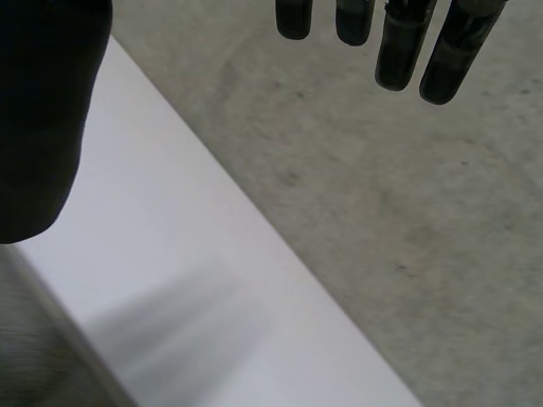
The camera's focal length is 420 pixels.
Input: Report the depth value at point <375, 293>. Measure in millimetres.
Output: 596 mm
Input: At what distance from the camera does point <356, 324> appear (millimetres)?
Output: 611 mm
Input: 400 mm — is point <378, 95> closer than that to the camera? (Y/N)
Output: N
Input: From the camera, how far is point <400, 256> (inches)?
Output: 22.7 in
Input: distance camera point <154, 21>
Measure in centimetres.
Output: 68.2 cm
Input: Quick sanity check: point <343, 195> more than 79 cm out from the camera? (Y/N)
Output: N
